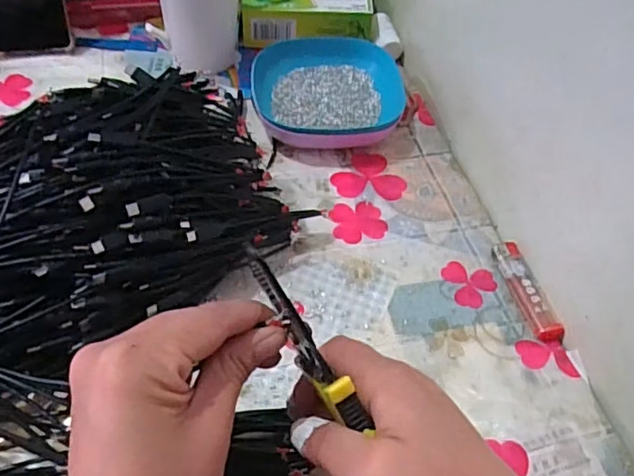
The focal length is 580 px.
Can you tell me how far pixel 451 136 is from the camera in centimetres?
55.0

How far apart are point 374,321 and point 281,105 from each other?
0.238 meters

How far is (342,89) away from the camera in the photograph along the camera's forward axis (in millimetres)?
566

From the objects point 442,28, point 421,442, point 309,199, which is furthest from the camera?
point 442,28

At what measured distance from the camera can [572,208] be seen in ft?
1.303

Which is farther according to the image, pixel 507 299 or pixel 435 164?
pixel 435 164

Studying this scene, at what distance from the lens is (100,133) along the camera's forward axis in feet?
1.232

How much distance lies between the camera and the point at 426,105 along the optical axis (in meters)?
0.583

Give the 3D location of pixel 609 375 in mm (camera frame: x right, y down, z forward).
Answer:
(193, 91, 386)

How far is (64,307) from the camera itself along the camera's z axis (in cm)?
35.4

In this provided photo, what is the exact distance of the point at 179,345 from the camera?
0.224 metres

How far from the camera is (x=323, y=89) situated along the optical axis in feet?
1.851

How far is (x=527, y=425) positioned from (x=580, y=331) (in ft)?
0.255

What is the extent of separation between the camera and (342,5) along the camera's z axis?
1.968 ft

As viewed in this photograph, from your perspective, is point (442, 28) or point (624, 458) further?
point (442, 28)

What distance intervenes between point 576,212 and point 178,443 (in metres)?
0.301

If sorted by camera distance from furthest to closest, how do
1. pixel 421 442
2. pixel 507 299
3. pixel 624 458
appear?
pixel 507 299 > pixel 624 458 > pixel 421 442

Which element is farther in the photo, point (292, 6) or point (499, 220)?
point (292, 6)

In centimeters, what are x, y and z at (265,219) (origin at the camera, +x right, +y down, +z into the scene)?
(-3.8, -1.4, 43.7)

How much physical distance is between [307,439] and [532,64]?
31.4 cm

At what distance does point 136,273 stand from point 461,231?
265mm

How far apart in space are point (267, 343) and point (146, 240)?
0.472ft

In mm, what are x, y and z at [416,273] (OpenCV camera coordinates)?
(78, 28, 456)
